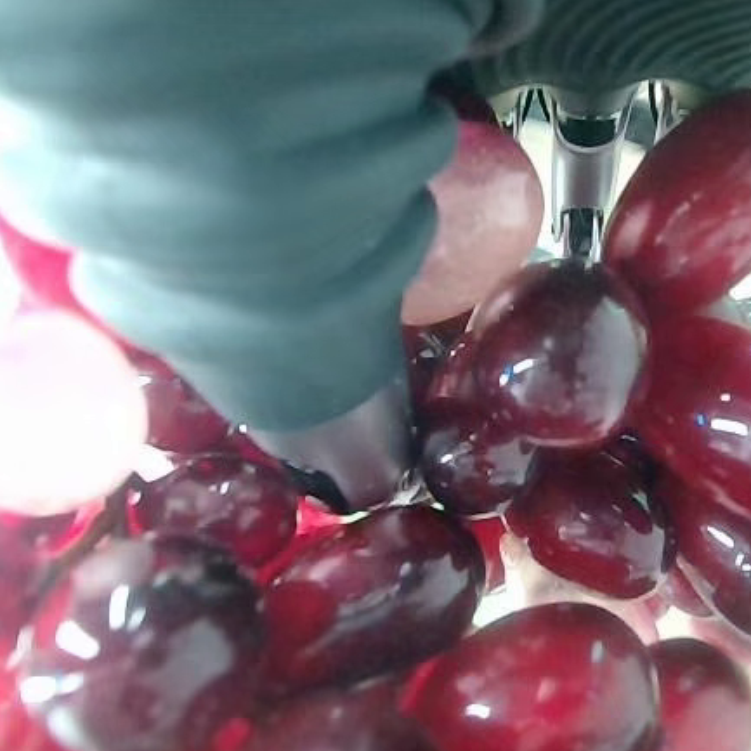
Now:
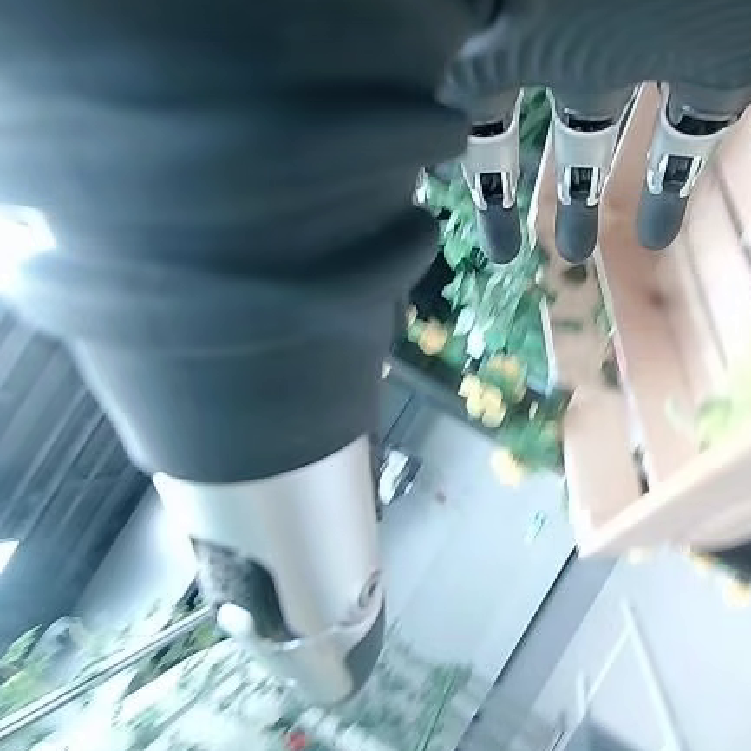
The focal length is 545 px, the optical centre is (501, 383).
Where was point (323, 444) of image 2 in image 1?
on the gripper
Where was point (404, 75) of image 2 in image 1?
on the gripper
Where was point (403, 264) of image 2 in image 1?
on the gripper
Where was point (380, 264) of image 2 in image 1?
on the gripper
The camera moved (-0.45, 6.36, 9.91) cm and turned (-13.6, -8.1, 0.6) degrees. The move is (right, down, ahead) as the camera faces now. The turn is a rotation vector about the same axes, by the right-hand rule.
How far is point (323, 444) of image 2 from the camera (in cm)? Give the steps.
In image 1: it moves with the camera, so can't triangulate
Estimated depth ~ 7.3 cm
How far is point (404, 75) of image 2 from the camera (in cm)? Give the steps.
In image 1: it moves with the camera, so can't triangulate
Estimated depth ~ 5.0 cm
